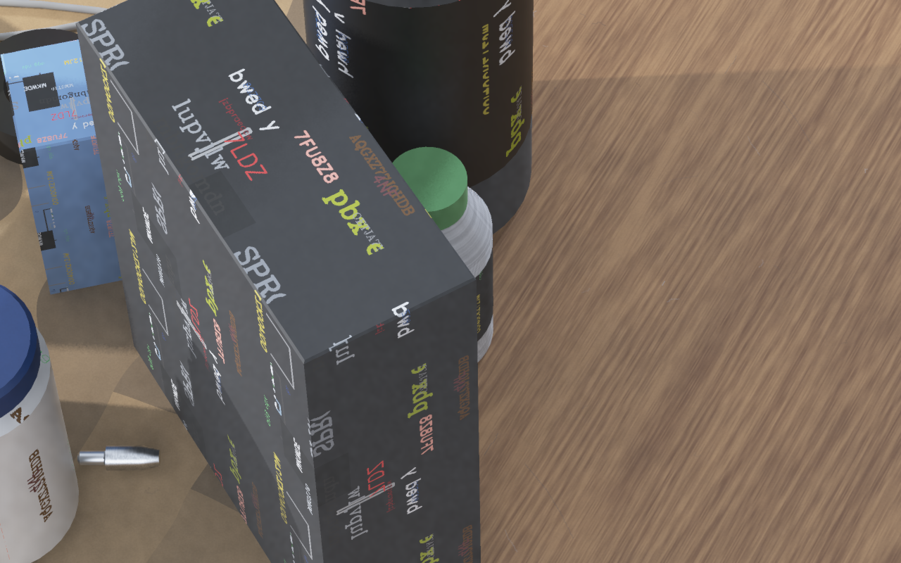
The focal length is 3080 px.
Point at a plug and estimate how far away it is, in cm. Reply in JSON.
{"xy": [122, 457], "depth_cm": 118.1}
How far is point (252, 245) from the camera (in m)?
1.000
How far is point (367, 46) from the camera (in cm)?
114.1
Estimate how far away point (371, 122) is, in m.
1.179
